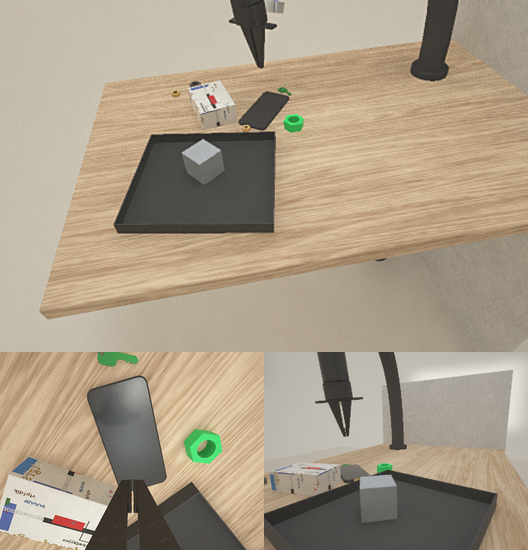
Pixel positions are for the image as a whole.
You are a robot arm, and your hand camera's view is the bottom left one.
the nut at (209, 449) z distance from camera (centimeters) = 21.4
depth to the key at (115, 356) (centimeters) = 16.9
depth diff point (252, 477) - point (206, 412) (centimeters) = 4.8
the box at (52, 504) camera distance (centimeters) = 17.9
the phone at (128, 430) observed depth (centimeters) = 19.5
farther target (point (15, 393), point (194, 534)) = point (194, 534)
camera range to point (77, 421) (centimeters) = 19.3
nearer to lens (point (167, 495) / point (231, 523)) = point (167, 495)
